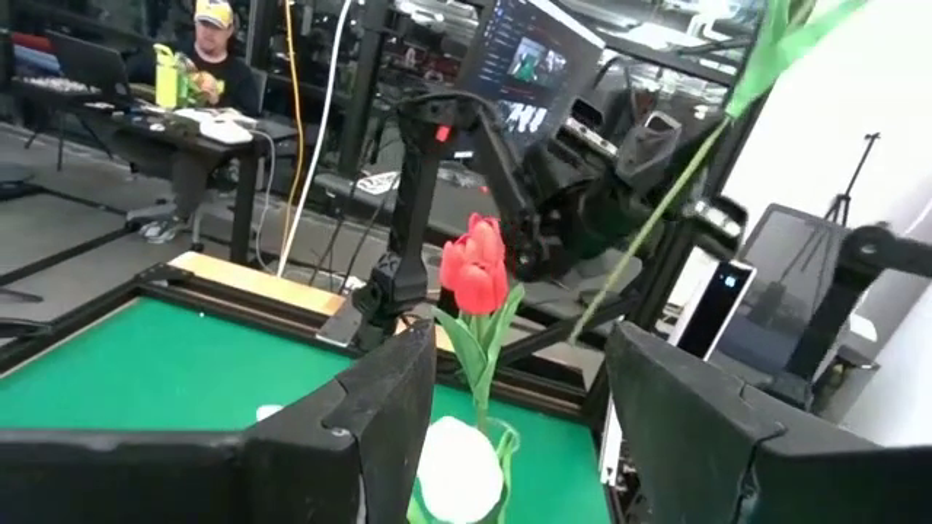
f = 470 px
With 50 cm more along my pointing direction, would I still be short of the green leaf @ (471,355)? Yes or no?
no
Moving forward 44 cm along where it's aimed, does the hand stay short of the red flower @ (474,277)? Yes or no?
no
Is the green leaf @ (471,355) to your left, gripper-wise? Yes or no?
yes
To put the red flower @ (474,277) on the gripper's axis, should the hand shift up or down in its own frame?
down
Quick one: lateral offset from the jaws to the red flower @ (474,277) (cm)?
left by 0.8 cm
